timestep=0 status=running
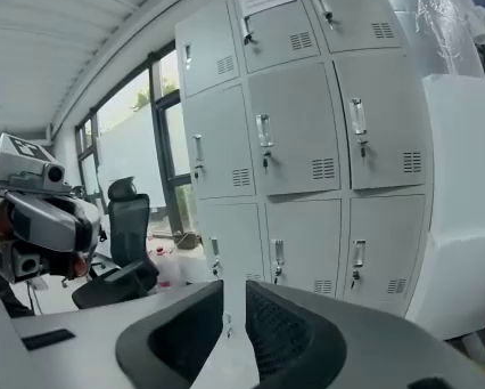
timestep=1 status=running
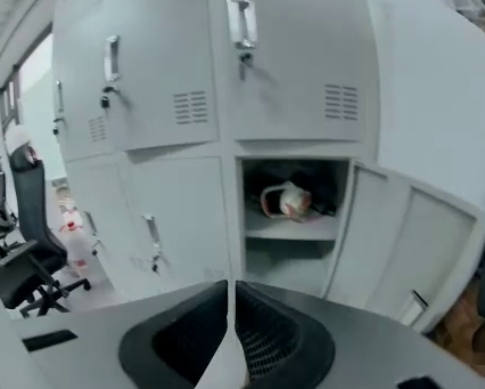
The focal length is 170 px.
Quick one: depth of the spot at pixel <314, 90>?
roughly 0.278 m

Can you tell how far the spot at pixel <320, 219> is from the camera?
roughly 0.515 m

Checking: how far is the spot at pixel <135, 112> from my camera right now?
roughly 0.322 m

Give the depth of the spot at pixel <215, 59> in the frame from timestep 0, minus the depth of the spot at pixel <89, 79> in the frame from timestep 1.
0.283 m

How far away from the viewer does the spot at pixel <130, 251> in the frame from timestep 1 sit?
roughly 0.507 m

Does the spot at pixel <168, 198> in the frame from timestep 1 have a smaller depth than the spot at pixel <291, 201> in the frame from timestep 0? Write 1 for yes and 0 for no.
1

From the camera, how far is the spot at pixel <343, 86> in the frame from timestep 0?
roughly 0.456 m

